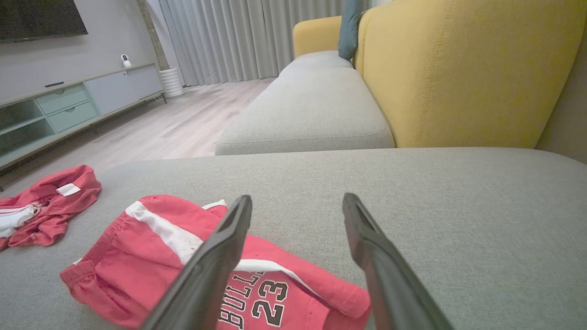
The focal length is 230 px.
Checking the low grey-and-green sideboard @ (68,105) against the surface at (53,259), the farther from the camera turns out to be the low grey-and-green sideboard @ (68,105).
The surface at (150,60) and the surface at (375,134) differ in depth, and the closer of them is the surface at (375,134).
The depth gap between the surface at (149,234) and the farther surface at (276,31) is 10.2 feet.
